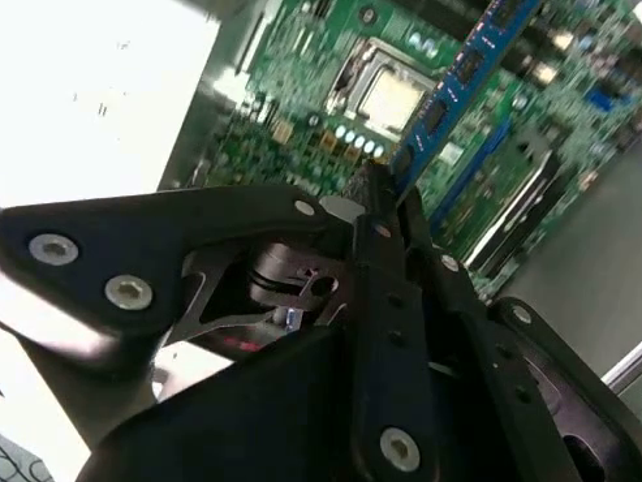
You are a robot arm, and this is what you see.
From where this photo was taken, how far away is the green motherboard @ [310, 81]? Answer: About 33.2 cm.
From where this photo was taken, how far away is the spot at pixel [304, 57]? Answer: About 32.5 cm.
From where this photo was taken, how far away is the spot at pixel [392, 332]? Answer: About 8.7 cm.
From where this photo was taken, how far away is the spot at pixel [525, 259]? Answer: About 39.2 cm.
